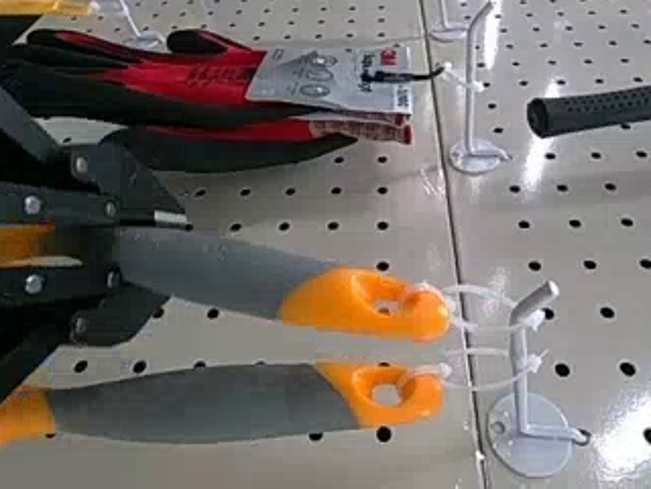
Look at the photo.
> please estimate depth for point (361, 227)
257 millimetres
> Need the closer of point (293, 206) and point (578, 86) to the camera.
point (293, 206)
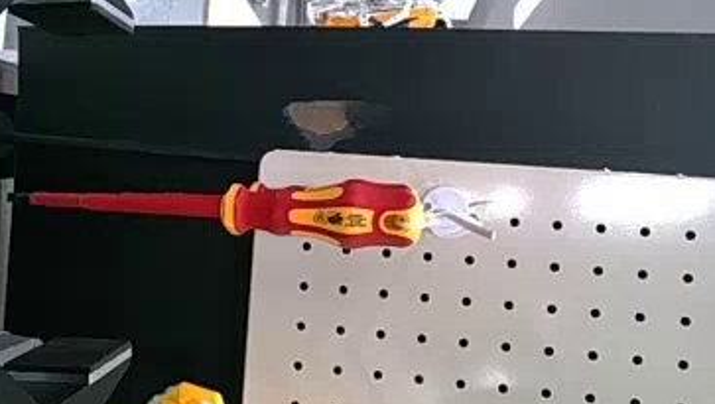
> please estimate depth for point (473, 339)
303 millimetres
> Need the closer of point (497, 200) and point (73, 64) to the camera.
point (497, 200)
